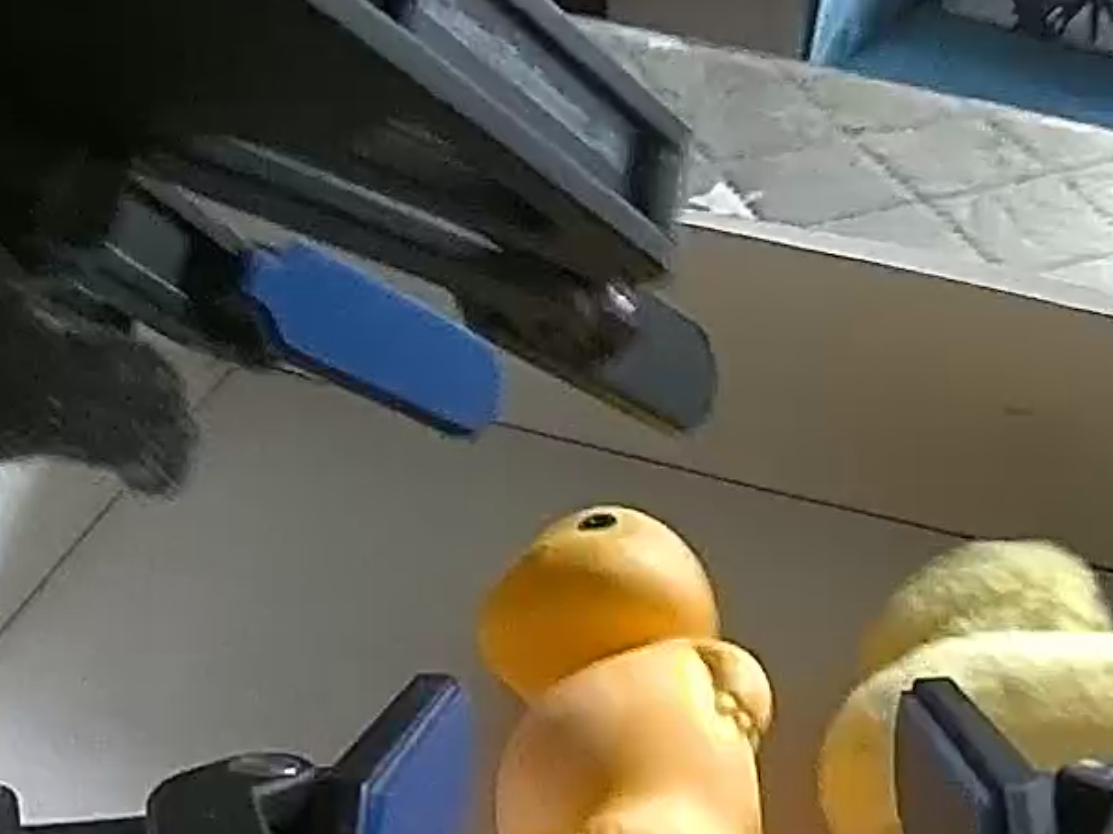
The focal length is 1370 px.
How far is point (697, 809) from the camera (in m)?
0.20
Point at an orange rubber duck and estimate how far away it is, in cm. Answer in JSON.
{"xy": [625, 774], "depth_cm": 20.0}
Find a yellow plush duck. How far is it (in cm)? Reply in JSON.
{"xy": [1003, 616], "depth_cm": 23.1}
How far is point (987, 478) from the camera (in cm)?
30.2
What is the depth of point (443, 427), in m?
0.24
